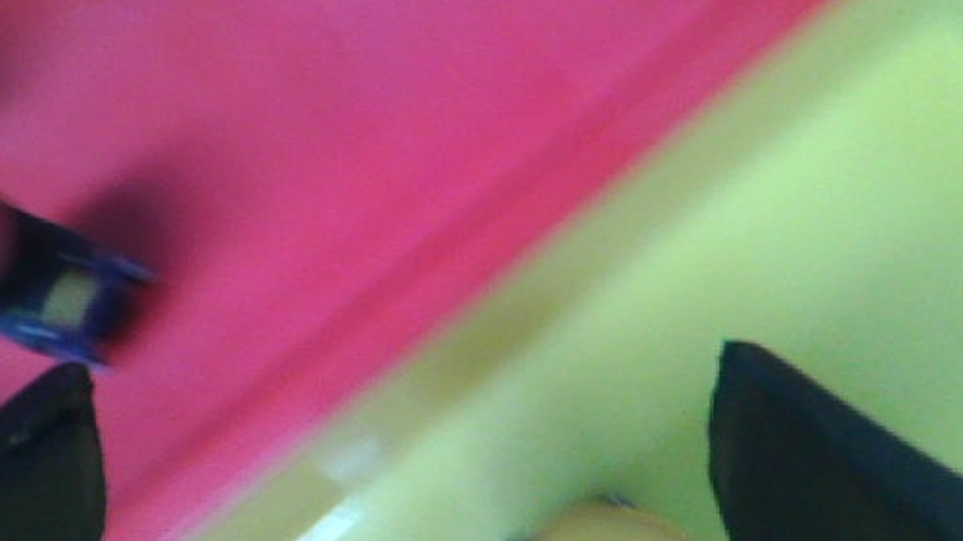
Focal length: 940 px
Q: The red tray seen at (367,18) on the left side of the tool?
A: yes
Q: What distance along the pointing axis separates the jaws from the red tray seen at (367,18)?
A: approximately 174 mm
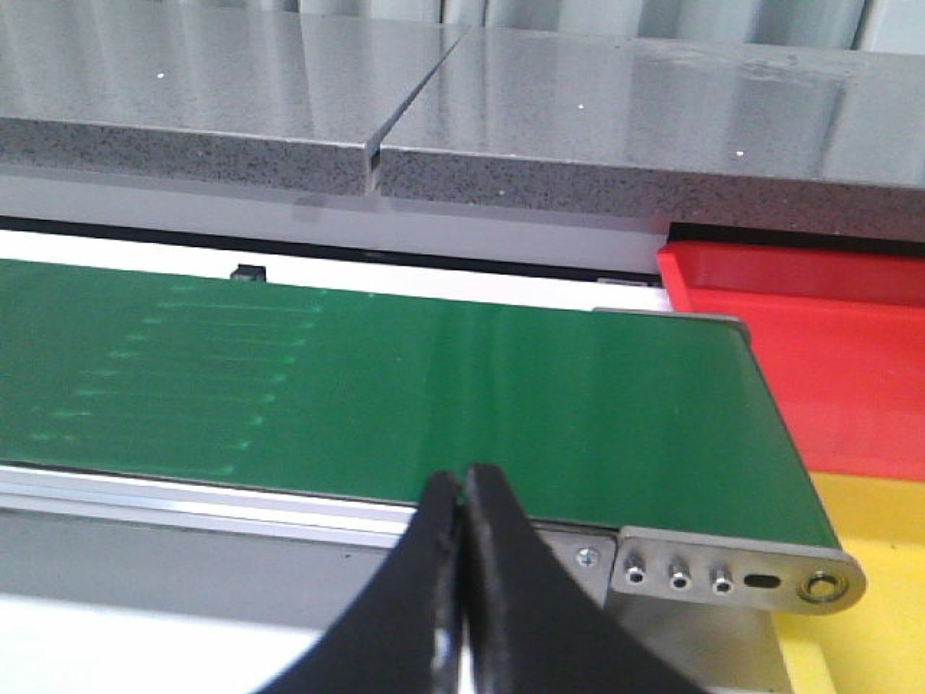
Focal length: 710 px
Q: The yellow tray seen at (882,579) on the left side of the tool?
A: no
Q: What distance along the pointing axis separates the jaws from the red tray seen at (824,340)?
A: approximately 356 mm
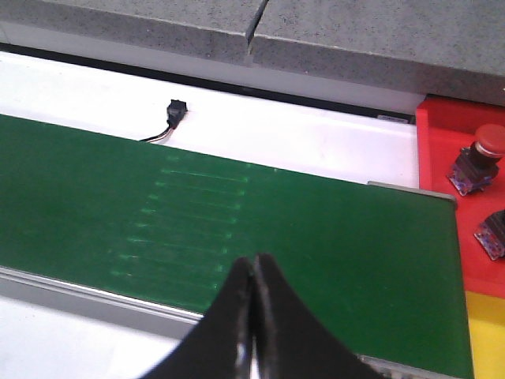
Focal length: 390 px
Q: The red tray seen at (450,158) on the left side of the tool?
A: no
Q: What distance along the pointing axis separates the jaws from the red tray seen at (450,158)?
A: approximately 350 mm
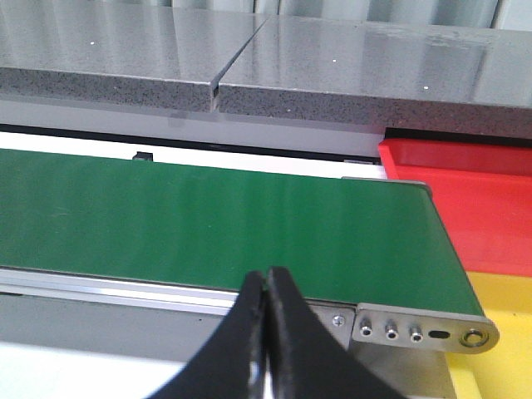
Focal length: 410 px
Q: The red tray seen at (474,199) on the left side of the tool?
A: no
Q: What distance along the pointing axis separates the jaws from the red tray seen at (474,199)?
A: approximately 349 mm
